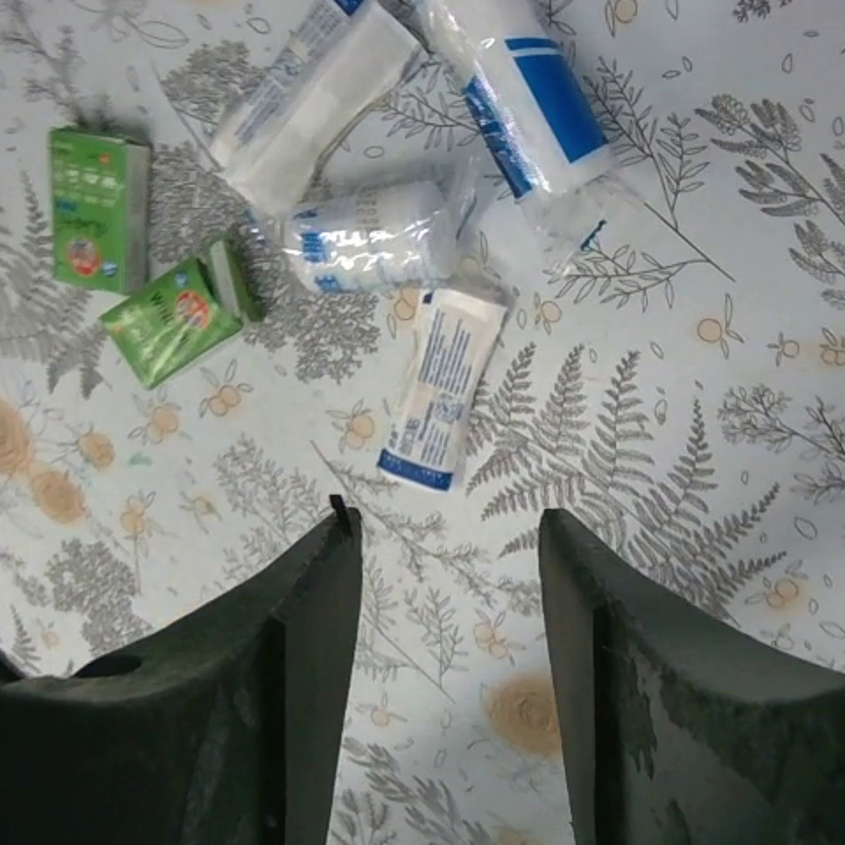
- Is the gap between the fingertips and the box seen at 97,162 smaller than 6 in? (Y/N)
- N.
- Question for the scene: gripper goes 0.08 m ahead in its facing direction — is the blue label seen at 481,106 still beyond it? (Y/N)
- Y.
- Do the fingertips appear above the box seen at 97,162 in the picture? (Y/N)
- N.
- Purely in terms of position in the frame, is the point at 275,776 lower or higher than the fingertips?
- Lower.
